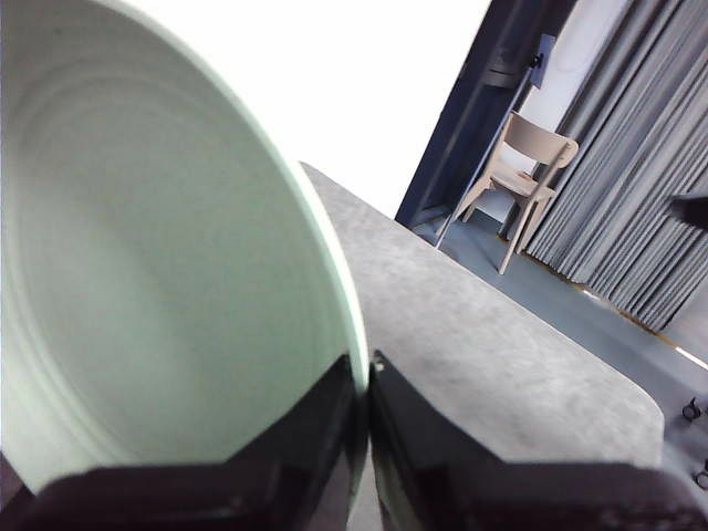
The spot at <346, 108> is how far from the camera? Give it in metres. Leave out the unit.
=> 1.105
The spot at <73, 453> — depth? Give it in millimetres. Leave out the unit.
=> 196
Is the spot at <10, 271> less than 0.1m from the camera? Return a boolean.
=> false
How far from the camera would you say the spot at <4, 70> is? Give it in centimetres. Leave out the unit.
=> 14.5
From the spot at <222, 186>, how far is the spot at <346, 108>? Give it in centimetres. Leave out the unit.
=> 101.9
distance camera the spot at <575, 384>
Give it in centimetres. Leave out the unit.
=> 71.6
